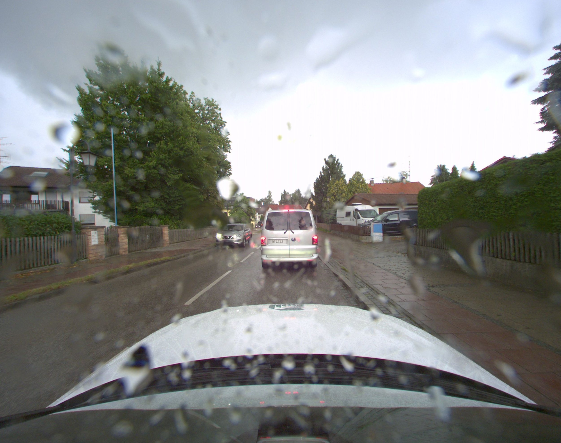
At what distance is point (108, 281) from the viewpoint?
6.06 metres

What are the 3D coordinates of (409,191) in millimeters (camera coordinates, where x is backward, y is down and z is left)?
(-34532, -4739, -20785)

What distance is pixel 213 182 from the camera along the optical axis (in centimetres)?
1971

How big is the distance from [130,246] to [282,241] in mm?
9600

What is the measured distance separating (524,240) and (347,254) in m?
5.92

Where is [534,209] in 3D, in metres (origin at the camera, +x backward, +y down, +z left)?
(-3.92, -0.23, -4.69)

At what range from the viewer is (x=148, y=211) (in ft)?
43.9

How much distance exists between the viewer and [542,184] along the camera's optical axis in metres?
3.80

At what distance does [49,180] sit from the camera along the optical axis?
26.3m

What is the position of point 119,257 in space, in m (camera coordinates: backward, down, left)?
(-10.20, 1.65, 7.47)

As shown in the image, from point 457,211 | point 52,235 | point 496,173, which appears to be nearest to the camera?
point 496,173

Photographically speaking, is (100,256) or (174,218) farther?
(174,218)

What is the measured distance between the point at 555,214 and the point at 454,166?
62.8 metres

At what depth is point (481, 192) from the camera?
5.06 meters

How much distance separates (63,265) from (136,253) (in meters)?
3.89

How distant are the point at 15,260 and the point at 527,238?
1295cm

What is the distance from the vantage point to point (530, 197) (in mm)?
3986

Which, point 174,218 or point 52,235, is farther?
point 174,218

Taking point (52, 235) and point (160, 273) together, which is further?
point (52, 235)

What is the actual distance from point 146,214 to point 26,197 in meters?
27.8

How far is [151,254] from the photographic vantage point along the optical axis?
1123 centimetres

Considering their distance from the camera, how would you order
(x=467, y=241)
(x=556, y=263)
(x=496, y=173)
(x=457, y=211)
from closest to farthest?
1. (x=556, y=263)
2. (x=496, y=173)
3. (x=467, y=241)
4. (x=457, y=211)

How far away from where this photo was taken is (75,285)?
543 centimetres
